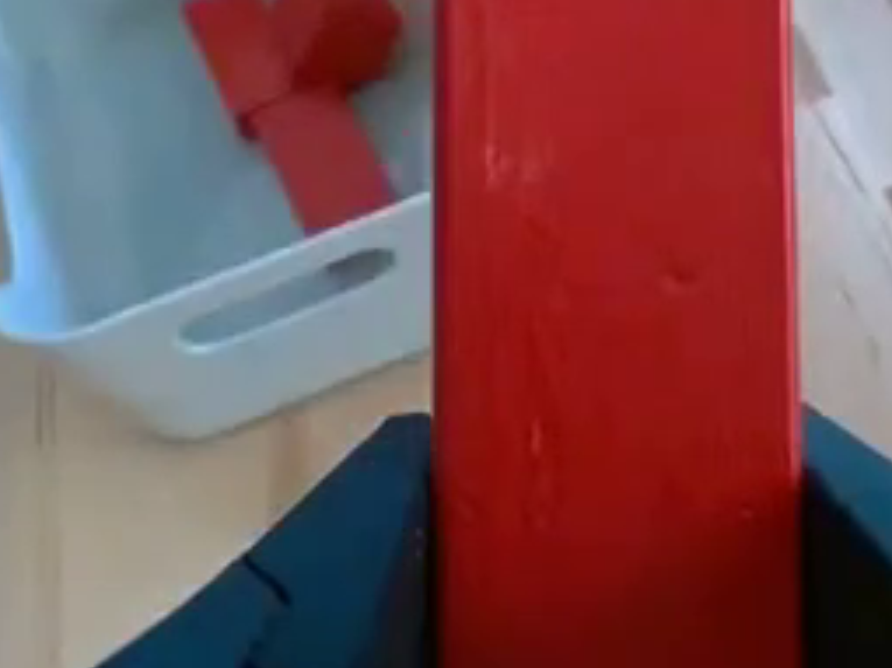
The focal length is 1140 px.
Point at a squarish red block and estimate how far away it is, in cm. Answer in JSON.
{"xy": [617, 361], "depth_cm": 9.1}
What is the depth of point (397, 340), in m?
0.33
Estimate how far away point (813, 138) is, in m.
0.36
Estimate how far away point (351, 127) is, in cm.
36.8
